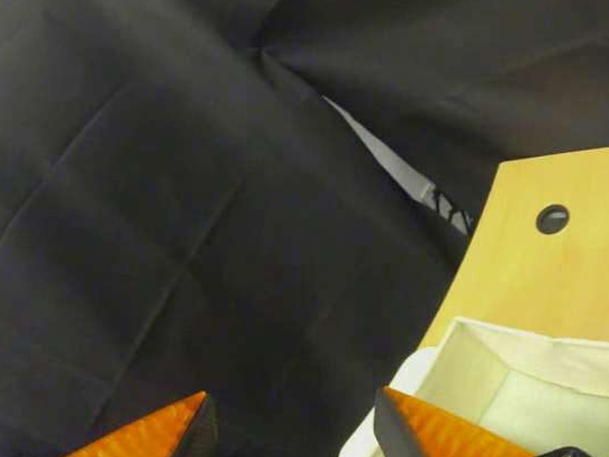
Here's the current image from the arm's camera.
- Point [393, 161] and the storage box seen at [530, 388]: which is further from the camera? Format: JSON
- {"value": "point [393, 161]"}
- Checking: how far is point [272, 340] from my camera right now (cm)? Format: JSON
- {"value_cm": 83.0}
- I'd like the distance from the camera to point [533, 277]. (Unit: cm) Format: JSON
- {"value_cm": 45.6}
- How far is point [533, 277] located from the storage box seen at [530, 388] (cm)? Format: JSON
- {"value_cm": 19.3}
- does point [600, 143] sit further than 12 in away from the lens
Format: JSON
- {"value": true}
